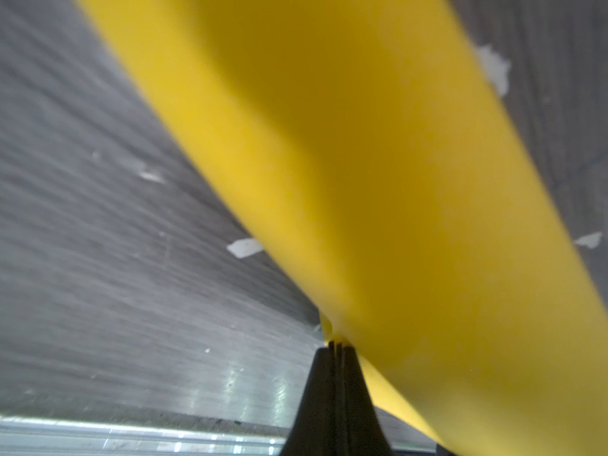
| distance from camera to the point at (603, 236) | 7.3 cm. |
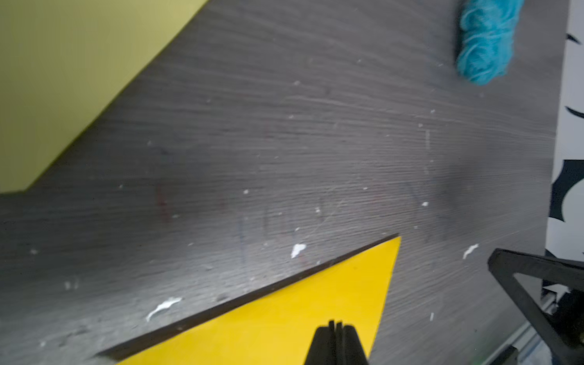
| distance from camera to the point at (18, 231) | 11.3 cm. |
